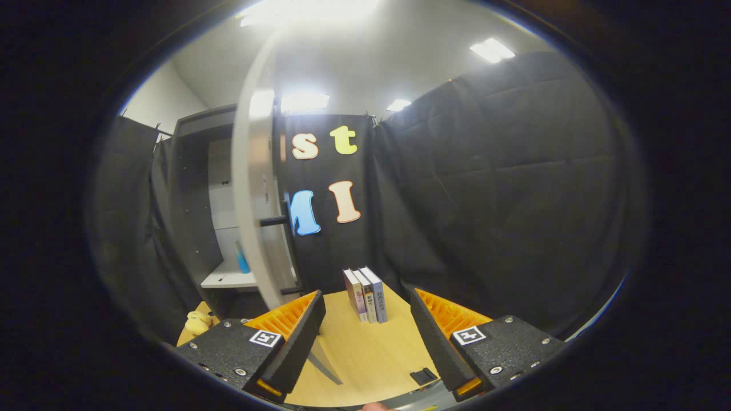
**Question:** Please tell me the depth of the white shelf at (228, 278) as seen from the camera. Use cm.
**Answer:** ~45.9 cm

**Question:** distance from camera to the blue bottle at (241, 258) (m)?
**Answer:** ~0.523 m

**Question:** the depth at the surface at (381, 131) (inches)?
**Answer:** ~48.8 in

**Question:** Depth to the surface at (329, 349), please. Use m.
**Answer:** ~0.435 m

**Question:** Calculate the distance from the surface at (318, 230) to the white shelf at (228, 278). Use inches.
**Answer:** ~28.8 in

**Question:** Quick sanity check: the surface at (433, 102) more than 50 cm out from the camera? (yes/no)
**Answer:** Yes

